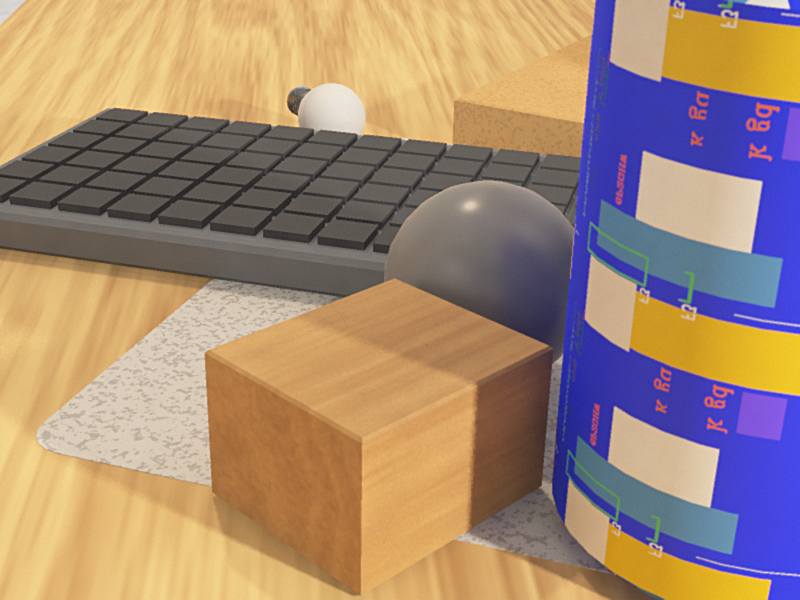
Estimate the distance that separates the block seen at x=377, y=427 and the bulb seen at x=327, y=108.
A: 38 mm
B: 74 mm
C: 146 mm
D: 286 mm
D: 286 mm
How far back from the block seen at x=377, y=427 is the bulb seen at x=327, y=108 along the optical axis?
A: 80 mm
B: 264 mm
C: 44 mm
D: 145 mm
B: 264 mm
Are the camera and the spot at x=579, y=3 separated by more than 400 mm?
A: No
B: Yes
B: Yes
What's the depth of the spot at x=527, y=386 in this frame?
A: 268 mm
B: 132 mm
A: 268 mm
